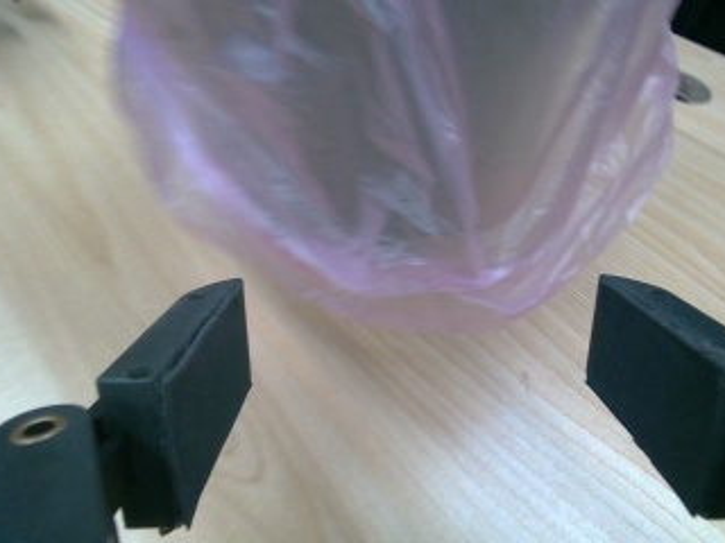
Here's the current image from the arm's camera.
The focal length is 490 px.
Measured from the camera, the spot at (x=581, y=306) is 22.1 centimeters away.
The distance between the lens and the spot at (x=427, y=351) is 20.1 centimeters.
Straight-line distance, the spot at (x=599, y=437) to the spot at (x=687, y=102): 28.6 centimeters.
The distance from the camera to the spot at (x=69, y=367) comes out to 18.5 centimeters.
The photo places the spot at (x=687, y=102) at a depth of 34.5 centimeters.
